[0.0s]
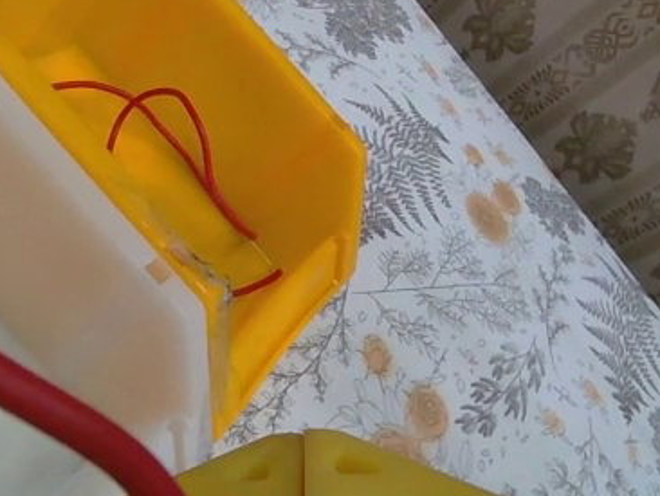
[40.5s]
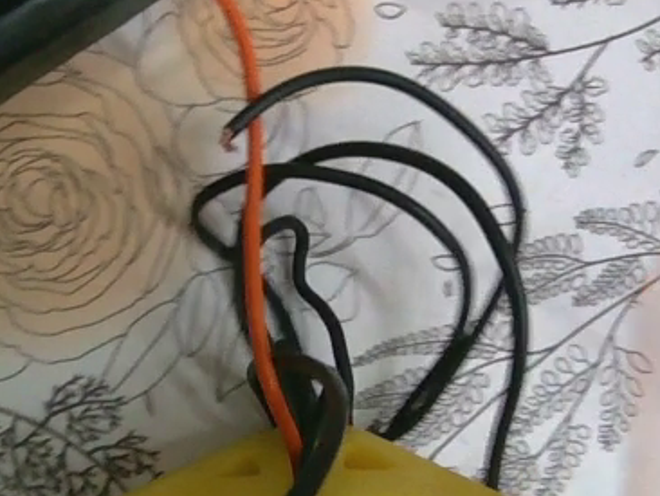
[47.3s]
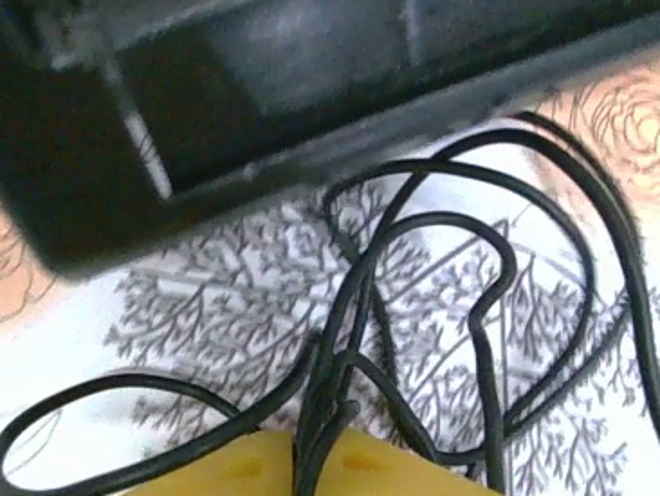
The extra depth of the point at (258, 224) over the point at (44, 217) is 3.9 centimetres.
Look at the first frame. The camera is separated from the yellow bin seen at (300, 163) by 30.1 centimetres.
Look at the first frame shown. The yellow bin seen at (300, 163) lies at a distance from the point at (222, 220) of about 5.2 centimetres.
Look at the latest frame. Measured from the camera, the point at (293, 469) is 8.0 centimetres away.
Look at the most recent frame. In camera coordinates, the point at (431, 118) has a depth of 7.6 centimetres.
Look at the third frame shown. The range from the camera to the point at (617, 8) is 8.0 centimetres.
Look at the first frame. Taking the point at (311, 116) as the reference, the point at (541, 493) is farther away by 9.8 centimetres.
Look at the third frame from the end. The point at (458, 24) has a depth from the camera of 65.6 centimetres.
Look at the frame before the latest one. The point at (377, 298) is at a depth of 10.4 centimetres.
